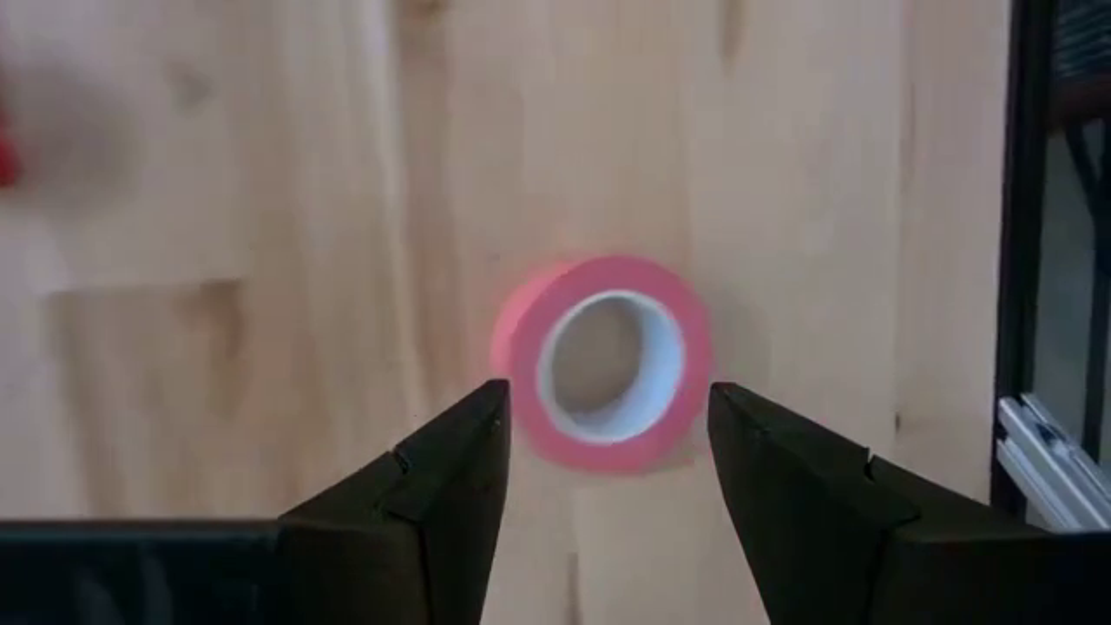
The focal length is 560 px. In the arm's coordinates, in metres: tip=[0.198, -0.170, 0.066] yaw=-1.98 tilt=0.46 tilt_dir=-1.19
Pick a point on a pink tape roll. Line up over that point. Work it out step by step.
Pink tape roll: pixel (604, 361)
Where the gripper would land: (544, 384)
Error right in the picture ≈ 0.027 m
Error up in the picture ≈ 0.002 m
Picture right, in the arm's axes = (cos(yaw), sin(yaw)) = (cos(-1.98), sin(-1.98)) = (-0.398, -0.917)
Picture up, in the arm's axes = (-sin(yaw), cos(yaw)) = (0.917, -0.398)
Move = error right · picture right + error up · picture up = 0.027 · (-0.398, -0.917) + 0.002 · (0.917, -0.398) = (-0.009, -0.026) m
Goal = tip + move = (0.198, -0.170) + (-0.009, -0.026) = (0.189, -0.196) m
Distance to move = √((-0.009)² + (-0.026)²) = 0.028 m
Lined up before moving (within 0.02 m)? 0.028 ≥ 0.02, so no
